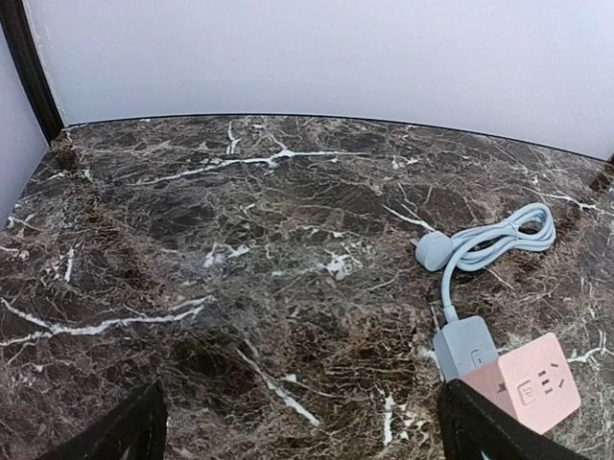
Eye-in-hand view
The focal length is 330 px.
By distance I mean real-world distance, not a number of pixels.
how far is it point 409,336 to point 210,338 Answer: 6 inches
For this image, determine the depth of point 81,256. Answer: 11 inches
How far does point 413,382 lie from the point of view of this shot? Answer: 9 inches
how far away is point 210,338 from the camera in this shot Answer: 10 inches
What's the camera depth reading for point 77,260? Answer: 11 inches
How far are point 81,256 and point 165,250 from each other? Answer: 4 inches
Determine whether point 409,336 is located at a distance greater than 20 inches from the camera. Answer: no
